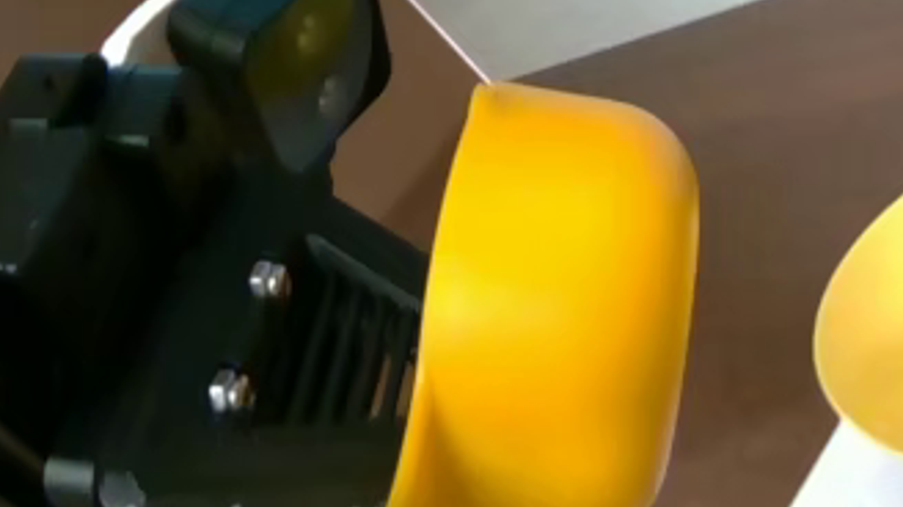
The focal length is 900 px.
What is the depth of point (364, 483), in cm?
13.6
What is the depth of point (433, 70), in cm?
106.7
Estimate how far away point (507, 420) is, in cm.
10.1
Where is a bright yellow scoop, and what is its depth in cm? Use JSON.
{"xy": [565, 238], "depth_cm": 10.2}
